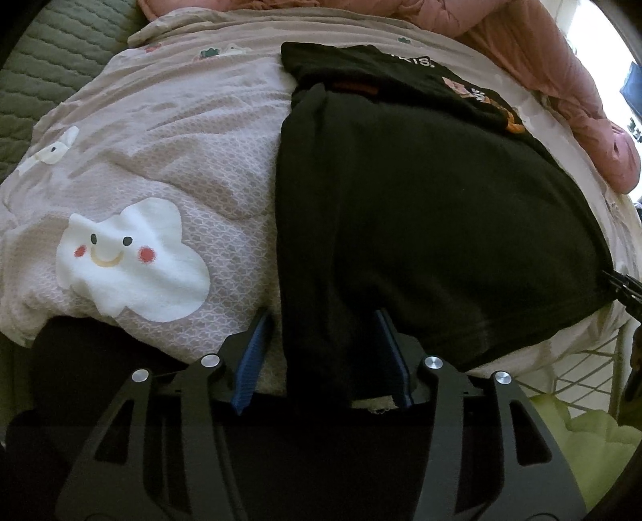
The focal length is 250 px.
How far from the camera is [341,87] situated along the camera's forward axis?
199 mm

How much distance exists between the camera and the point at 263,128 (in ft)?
0.528

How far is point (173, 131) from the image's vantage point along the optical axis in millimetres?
143

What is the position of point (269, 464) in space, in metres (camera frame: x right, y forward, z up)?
(-0.023, 0.081, -0.095)

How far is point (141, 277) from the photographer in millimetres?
91

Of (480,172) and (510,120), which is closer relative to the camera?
(480,172)

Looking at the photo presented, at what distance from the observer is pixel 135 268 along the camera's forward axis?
0.091 meters

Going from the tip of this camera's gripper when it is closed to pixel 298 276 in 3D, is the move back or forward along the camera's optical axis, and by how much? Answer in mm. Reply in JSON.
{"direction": "back", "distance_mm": 19}

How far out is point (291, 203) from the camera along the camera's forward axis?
0.406 ft

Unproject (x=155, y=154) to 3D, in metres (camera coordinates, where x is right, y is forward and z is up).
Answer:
(-0.107, 0.125, 0.066)

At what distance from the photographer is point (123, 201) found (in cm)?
11.2

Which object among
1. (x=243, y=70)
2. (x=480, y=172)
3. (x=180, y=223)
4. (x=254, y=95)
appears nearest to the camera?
(x=180, y=223)

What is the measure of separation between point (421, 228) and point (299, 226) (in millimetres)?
70

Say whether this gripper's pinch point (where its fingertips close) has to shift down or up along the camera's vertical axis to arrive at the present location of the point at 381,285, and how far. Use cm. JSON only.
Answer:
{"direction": "up", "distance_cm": 2.1}

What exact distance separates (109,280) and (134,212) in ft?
0.134

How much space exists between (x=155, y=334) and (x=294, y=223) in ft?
0.279

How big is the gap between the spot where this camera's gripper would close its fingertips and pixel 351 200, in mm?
67

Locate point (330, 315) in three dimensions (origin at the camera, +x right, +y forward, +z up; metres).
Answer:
(0.004, 0.107, -0.026)

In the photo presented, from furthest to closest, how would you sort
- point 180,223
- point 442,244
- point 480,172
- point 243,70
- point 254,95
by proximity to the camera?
point 243,70 > point 254,95 > point 480,172 > point 442,244 > point 180,223

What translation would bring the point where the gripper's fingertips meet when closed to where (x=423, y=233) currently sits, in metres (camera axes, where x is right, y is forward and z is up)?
(0.059, 0.002, 0.048)

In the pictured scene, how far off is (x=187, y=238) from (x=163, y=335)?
47mm

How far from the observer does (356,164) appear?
14.1 cm

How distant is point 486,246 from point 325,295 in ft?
0.366

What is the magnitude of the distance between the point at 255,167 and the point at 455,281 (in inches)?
5.06

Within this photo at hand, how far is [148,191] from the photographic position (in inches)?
4.50

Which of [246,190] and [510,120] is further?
[510,120]
